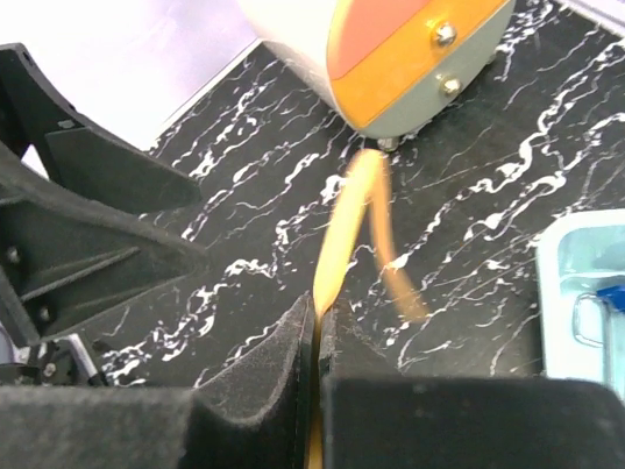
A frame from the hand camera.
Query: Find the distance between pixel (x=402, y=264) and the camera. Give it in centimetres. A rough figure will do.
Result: 54 centimeters.
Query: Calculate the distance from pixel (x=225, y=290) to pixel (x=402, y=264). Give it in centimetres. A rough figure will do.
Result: 21 centimeters.
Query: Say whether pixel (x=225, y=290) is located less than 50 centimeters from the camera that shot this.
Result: No.
